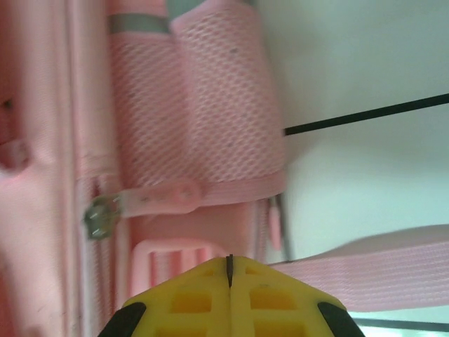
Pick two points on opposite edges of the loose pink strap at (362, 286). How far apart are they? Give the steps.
Physical size ~ 3.6 cm
Edge pixels: (359, 240), (365, 311)
Apparent size = sqrt((365 - 359)**2 + (311 - 240)**2) = 71 px
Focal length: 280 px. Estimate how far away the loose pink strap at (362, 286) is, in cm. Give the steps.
Depth = focal length * physical size / apparent size = 280 * 3.6 / 71 = 14.2 cm
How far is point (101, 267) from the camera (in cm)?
12.1
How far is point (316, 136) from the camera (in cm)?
13.9
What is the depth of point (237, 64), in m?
0.125
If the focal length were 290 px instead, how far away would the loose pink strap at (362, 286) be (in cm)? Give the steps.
Depth = focal length * physical size / apparent size = 290 * 3.6 / 71 = 14.7 cm
